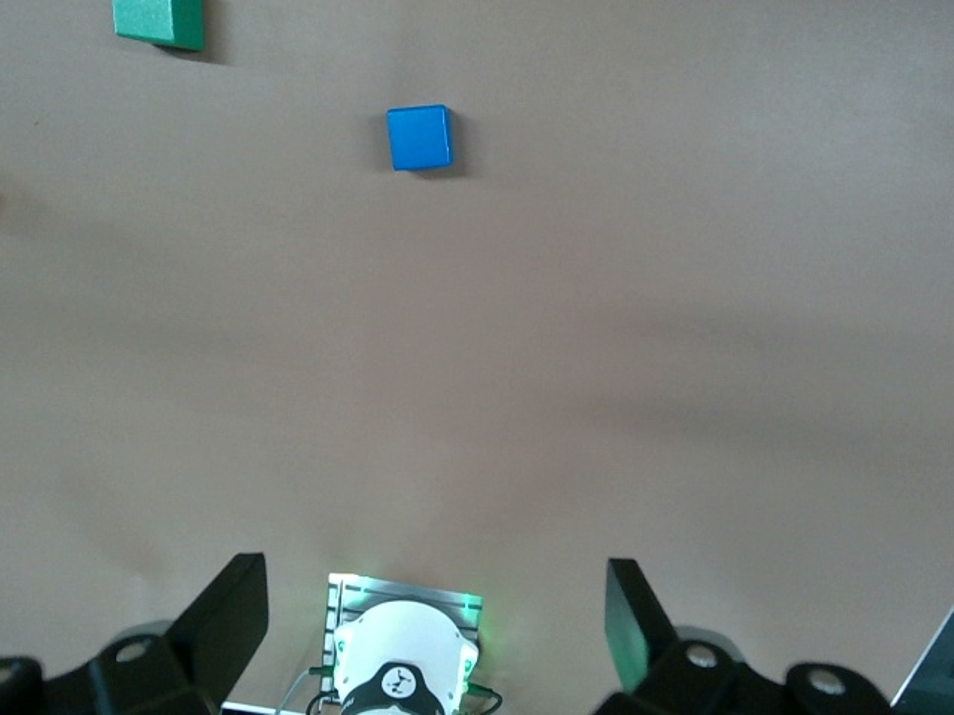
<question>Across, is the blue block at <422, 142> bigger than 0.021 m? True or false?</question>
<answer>True.</answer>
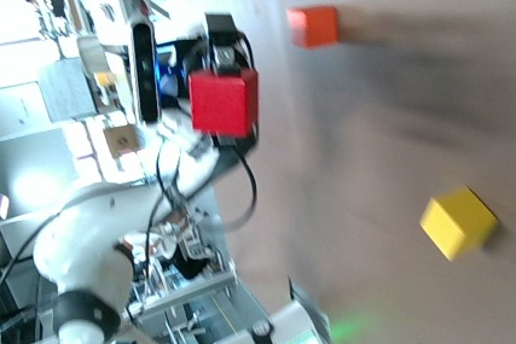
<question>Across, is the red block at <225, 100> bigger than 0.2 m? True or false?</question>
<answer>False.</answer>
